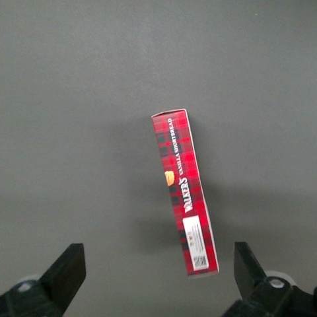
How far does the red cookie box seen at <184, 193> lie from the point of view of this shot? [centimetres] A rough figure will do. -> The depth is 31 cm.
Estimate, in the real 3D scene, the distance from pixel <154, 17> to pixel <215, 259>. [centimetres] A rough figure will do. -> It's about 35 cm.
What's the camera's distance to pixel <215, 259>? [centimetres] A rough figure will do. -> Maybe 32 cm.
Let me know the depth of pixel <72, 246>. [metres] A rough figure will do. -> The depth is 0.14 m.
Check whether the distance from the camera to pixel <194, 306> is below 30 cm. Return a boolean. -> False
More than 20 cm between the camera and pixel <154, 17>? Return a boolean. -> True
